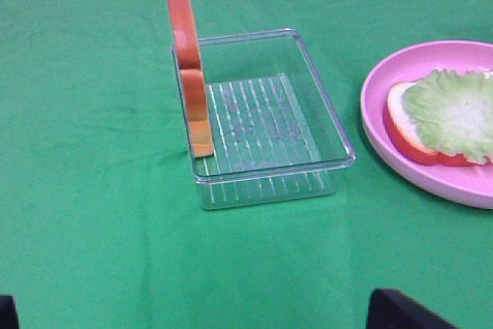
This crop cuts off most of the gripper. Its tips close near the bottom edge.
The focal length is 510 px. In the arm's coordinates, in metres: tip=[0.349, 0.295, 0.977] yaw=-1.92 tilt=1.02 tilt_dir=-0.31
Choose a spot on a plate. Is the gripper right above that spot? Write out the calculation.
Plate: at (440, 179)
Spot straight below the gripper: below the image
Error right in the image ≈ 0.198 m
Error up in the image ≈ 0.217 m
Image right, in the arm's axes = (cos(yaw), sin(yaw)) = (cos(-1.92), sin(-1.92)) = (-0.342, -0.940)
Image up, in the arm's axes = (-sin(yaw), cos(yaw)) = (0.940, -0.342)
Move = error right * image right + error up * image up = 0.198 * (-0.342, -0.940) + 0.217 * (0.940, -0.342) = (0.136, -0.260) m
Target = tip + move = (0.349, 0.295) + (0.136, -0.260) = (0.485, 0.035) m
Length of the move = sqrt(0.136^2 + (-0.260)^2) = 0.293 m
Lined up (within 0.02 m)? 0.293 >= 0.02, so no
